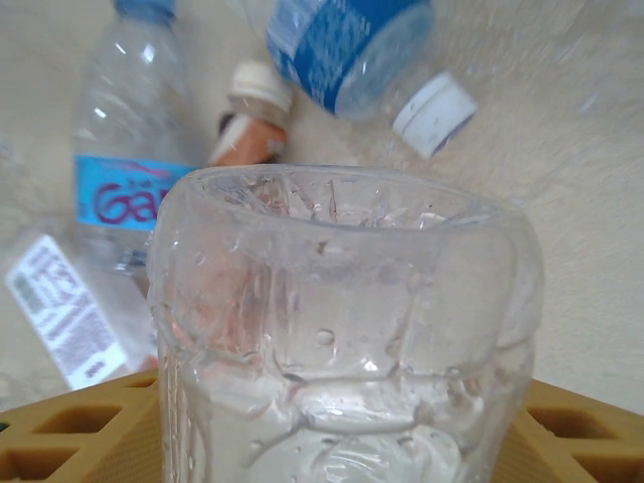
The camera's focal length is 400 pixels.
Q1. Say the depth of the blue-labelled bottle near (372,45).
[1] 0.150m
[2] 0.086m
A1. 1

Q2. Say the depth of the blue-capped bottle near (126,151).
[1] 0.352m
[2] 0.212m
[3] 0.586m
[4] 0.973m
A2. 2

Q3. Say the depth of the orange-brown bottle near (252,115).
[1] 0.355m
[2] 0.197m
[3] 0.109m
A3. 2

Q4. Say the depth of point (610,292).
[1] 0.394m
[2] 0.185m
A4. 2

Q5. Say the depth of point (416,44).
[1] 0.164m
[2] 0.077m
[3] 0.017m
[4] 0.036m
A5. 1

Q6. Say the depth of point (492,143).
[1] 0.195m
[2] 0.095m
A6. 1

